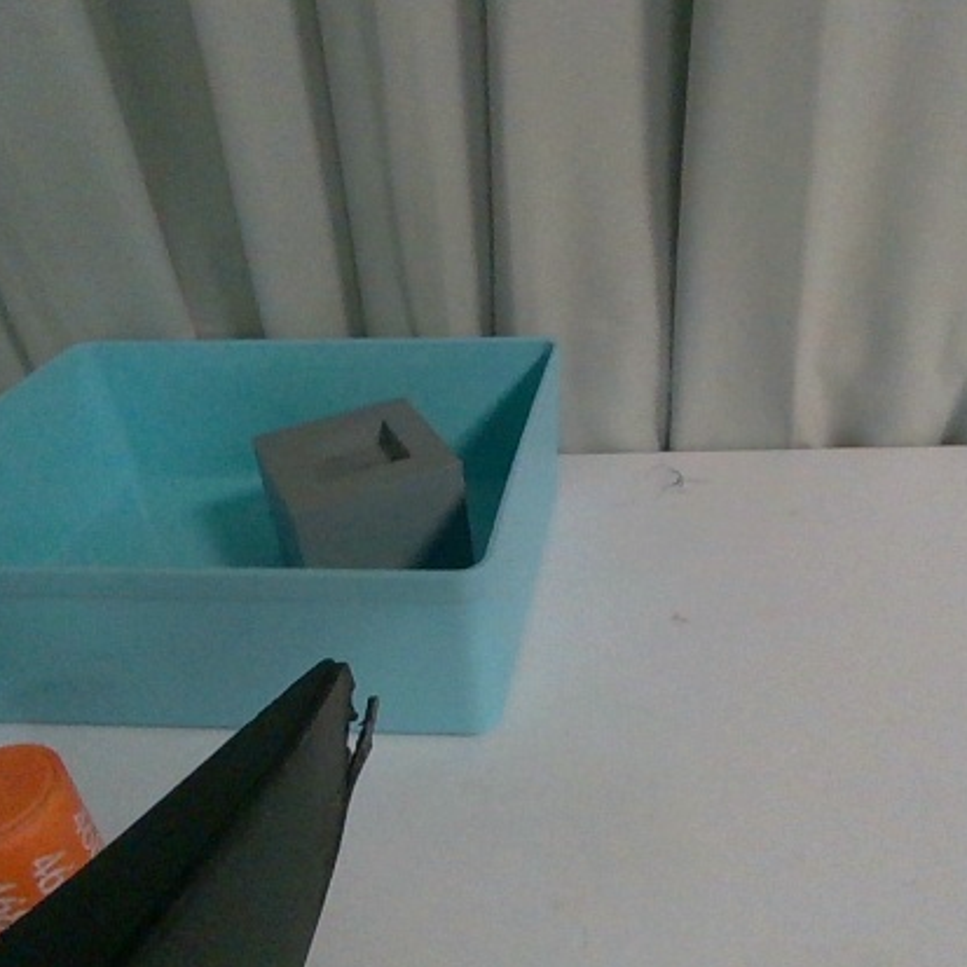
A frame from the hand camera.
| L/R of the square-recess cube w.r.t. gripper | left |
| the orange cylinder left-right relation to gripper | left |
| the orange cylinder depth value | 303mm |
